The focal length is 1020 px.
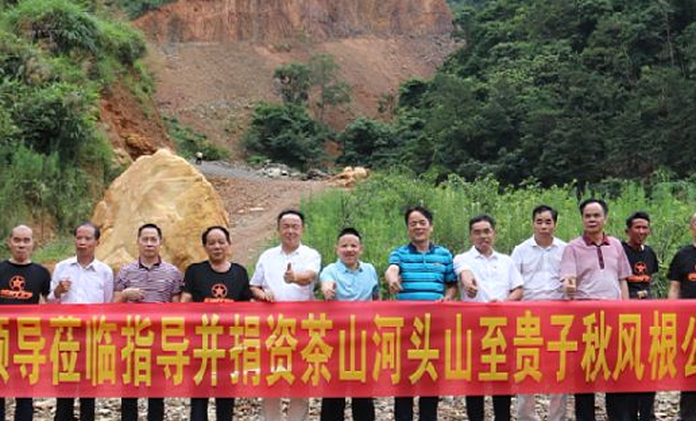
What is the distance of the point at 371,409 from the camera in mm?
6343

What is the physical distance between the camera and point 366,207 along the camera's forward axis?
1575 centimetres

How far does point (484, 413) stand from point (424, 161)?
3318 cm

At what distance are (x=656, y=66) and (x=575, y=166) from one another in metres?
5.48

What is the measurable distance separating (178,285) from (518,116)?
3132cm

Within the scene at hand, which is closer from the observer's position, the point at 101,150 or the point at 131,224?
the point at 131,224

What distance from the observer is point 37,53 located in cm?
1769

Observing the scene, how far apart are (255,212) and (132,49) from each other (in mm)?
4400

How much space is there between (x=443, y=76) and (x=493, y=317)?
38.7 meters

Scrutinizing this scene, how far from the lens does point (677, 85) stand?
3260 cm

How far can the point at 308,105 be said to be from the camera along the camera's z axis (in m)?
50.4

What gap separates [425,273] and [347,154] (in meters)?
38.2

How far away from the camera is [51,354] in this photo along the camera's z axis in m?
6.11

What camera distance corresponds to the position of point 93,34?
19.9 meters

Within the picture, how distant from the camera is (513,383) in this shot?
6.36 metres

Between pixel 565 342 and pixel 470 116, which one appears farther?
pixel 470 116

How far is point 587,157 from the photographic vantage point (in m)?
33.8

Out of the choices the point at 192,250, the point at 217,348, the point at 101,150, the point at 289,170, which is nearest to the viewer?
the point at 217,348

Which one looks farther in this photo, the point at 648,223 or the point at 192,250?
the point at 192,250

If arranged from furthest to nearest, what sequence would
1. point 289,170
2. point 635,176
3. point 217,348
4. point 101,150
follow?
point 289,170 > point 635,176 > point 101,150 > point 217,348

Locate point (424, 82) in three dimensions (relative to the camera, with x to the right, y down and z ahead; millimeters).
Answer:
(3647, -6121, 48671)

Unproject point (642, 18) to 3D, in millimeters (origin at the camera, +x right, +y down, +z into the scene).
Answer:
(10934, -7144, 37771)

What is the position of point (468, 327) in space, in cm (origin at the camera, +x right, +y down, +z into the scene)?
(74, 72, 630)
